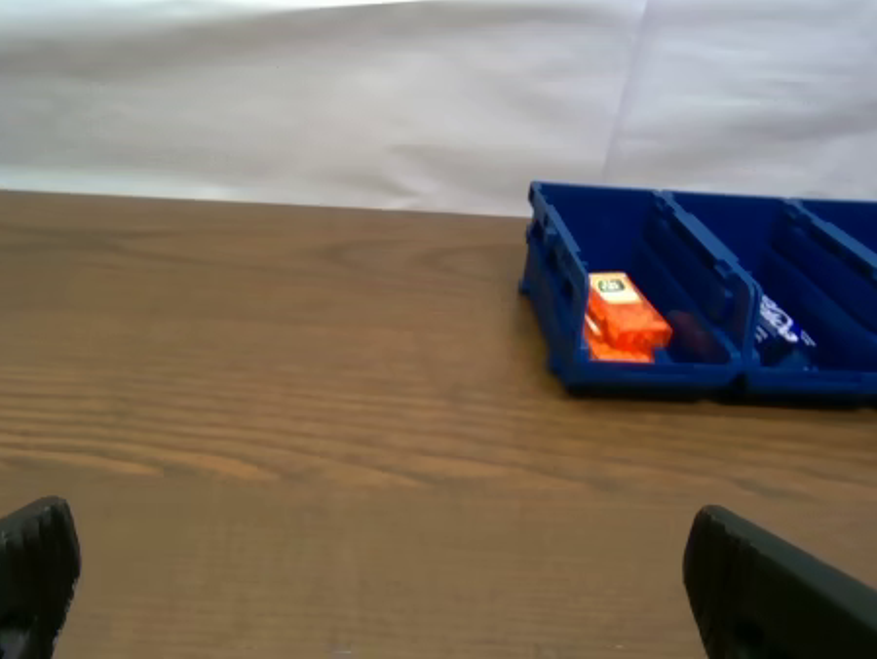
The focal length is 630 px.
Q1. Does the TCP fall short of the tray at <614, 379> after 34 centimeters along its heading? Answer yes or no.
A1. No

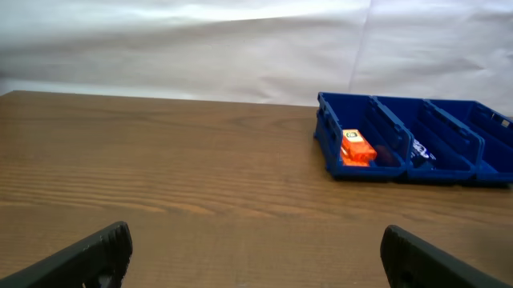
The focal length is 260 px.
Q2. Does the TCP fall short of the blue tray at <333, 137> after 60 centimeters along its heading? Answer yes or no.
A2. No

